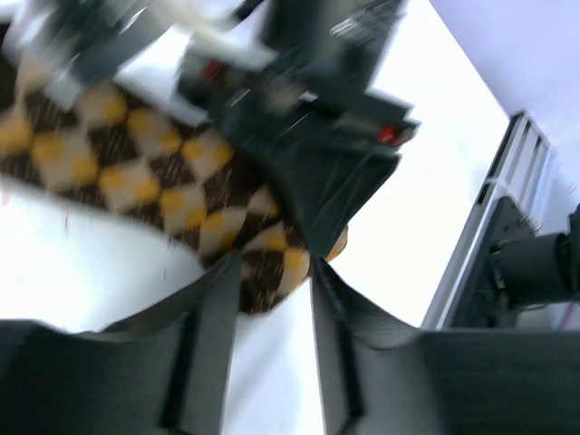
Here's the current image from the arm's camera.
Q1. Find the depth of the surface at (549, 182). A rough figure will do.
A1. 49 centimetres

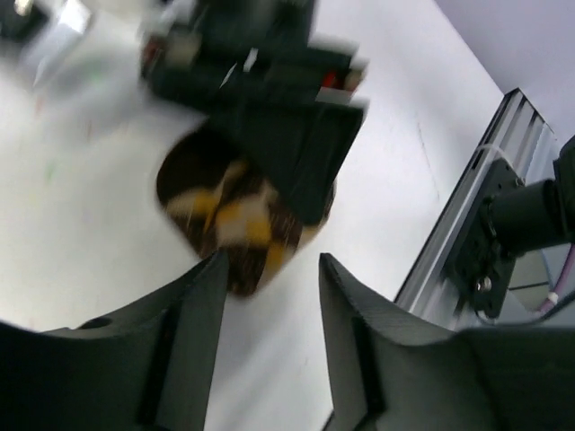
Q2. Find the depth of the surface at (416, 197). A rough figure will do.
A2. 33 centimetres

